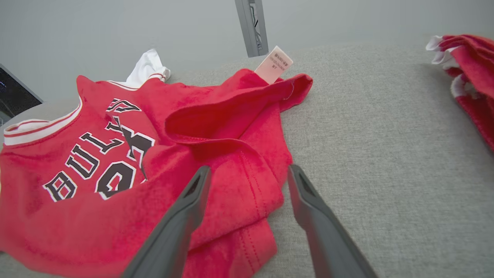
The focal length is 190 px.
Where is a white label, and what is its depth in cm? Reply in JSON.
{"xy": [276, 63], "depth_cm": 18.0}
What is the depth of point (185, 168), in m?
0.134
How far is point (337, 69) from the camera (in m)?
0.233
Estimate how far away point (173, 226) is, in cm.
6.7
